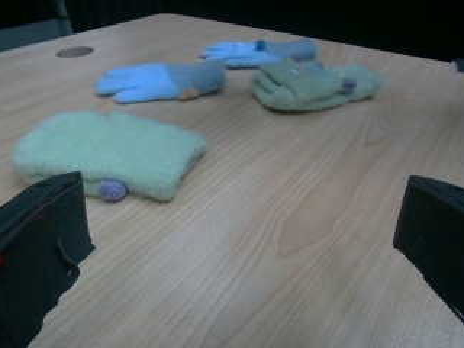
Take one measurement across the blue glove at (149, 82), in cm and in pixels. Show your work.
Actual size ≈ 12.9 cm
Edges: (94, 87), (224, 76)
Apparent size = √((224 − 94)² + (87 − 76)²) = 130 px
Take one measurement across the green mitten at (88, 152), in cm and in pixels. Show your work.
Actual size ≈ 11.4 cm
Edges: (15, 148), (197, 160)
Apparent size = √((197 − 15)² + (160 − 148)²) = 182 px
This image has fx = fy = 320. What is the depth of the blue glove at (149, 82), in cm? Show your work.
Distance from the camera = focal length × actual size ÷ apparent size = 320 × 12.9 ÷ 130 = 31.8 cm
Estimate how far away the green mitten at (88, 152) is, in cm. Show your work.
Distance from the camera = focal length × actual size ÷ apparent size = 320 × 11.4 ÷ 182 = 20.0 cm
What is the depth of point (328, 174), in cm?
20.6
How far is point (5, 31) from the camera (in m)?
1.32
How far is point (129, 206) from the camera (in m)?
0.18
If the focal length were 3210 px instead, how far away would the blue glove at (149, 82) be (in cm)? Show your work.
Distance from the camera = focal length × actual size ÷ apparent size = 3210 × 12.9 ÷ 130 = 318.5 cm
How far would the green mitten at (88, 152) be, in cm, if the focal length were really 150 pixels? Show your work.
Distance from the camera = focal length × actual size ÷ apparent size = 150 × 11.4 ÷ 182 = 9.4 cm
